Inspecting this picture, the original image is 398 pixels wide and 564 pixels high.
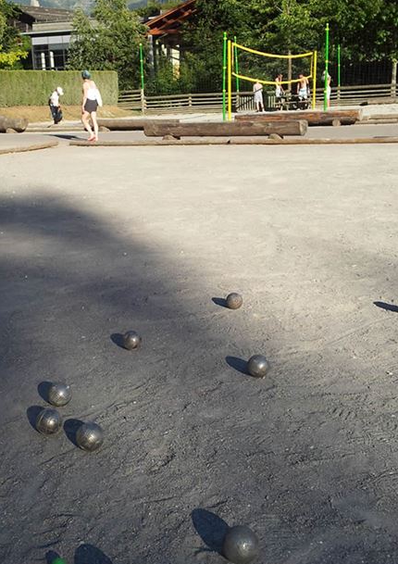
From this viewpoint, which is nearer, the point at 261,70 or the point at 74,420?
the point at 74,420

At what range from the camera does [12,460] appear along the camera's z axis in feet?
9.88

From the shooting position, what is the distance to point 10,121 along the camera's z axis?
2492 cm

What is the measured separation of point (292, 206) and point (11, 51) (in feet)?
149

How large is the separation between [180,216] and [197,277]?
2.55 m

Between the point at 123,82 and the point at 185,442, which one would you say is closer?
the point at 185,442

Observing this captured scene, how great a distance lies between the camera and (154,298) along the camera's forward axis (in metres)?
5.06

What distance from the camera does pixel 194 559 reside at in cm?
239

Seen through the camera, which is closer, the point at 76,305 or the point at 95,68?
the point at 76,305

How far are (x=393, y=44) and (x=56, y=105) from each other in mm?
20912

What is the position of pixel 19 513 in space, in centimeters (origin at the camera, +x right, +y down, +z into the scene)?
(-72, 93, 265)

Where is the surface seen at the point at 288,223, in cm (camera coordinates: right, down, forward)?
(102, -67, 726)

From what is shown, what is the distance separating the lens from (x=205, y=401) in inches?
136

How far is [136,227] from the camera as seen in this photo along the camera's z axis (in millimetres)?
7460

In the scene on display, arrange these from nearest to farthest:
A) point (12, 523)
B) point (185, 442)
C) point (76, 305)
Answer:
1. point (12, 523)
2. point (185, 442)
3. point (76, 305)

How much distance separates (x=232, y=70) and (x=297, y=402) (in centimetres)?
3554

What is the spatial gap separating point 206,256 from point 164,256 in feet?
1.38

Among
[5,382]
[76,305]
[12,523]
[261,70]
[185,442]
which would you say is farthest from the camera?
[261,70]

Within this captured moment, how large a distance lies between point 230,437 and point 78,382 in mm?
1058

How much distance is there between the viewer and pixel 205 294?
513 cm

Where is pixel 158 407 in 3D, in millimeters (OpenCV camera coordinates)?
(-211, 659, 3416)

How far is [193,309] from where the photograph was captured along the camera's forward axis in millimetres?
4807

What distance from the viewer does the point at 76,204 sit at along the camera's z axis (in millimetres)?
8984
